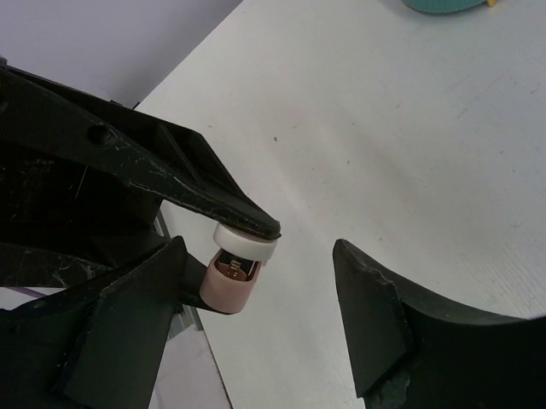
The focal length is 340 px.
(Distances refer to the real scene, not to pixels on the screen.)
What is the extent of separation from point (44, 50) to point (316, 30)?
0.412 metres

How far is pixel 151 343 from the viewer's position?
0.108 meters

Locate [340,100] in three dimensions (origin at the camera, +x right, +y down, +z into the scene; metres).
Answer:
(0.082, -0.132, 0.404)

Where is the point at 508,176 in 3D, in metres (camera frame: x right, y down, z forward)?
(0.216, -0.030, 0.303)

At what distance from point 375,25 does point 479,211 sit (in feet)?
0.840

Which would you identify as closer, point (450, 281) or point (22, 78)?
point (22, 78)

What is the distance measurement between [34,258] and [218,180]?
83 mm

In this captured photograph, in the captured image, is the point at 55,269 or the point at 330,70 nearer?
the point at 55,269

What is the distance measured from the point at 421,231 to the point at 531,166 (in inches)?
4.34

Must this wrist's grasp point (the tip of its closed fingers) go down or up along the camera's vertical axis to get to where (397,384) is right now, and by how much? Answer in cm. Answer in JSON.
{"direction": "down", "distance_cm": 2.3}

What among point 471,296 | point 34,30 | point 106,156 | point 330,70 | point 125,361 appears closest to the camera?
point 125,361

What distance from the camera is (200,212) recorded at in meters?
0.135

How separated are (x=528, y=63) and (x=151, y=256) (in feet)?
1.258

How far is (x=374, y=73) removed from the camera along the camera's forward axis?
0.391 metres

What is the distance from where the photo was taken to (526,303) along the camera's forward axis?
27.7cm

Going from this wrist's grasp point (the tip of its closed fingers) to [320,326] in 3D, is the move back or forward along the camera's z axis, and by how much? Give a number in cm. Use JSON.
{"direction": "forward", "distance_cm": 20.6}

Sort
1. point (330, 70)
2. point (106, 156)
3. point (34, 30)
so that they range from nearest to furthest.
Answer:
point (106, 156) → point (330, 70) → point (34, 30)

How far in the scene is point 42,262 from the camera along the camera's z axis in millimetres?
132

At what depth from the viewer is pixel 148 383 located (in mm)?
105

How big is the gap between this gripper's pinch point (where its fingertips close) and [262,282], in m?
0.261

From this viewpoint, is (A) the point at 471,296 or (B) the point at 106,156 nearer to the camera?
(B) the point at 106,156

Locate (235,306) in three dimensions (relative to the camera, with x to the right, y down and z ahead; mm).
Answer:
(-16, 42, 144)

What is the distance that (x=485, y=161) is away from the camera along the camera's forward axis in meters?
0.316

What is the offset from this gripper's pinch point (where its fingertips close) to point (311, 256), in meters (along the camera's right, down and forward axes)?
(0.050, 0.036, 0.229)

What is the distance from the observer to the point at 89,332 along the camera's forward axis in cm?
7.1

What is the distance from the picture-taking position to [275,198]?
418 mm
